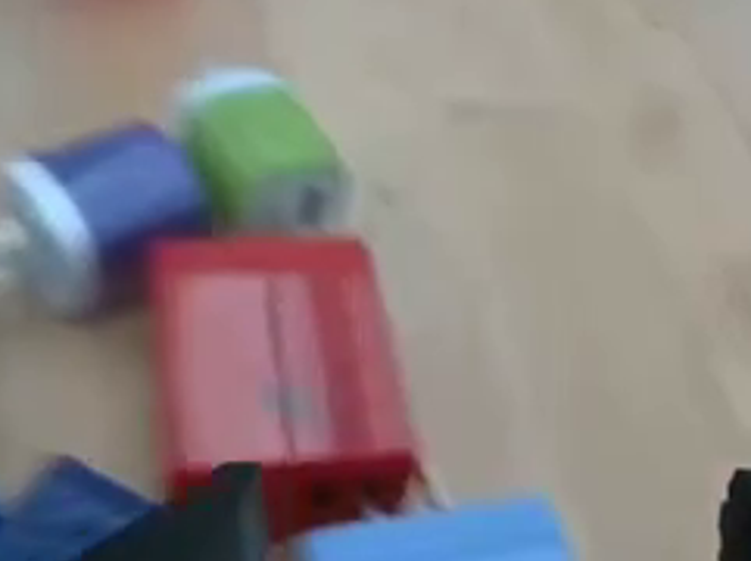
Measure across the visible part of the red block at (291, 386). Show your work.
True span ~ 4.3 cm
Endpoints: (163, 395), (396, 379)
Span in the image = sqrt((396 - 163)**2 + (395 - 379)**2) = 234 px
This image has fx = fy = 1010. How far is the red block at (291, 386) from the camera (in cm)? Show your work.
Depth = focal length * true span / span in the image = 1010 * 4.3 / 234 = 18.6 cm
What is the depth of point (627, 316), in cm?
24.9
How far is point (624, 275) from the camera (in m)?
0.258
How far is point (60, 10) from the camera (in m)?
0.291
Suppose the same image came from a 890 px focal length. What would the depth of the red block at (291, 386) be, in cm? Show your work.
Depth = focal length * true span / span in the image = 890 * 4.3 / 234 = 16.4 cm
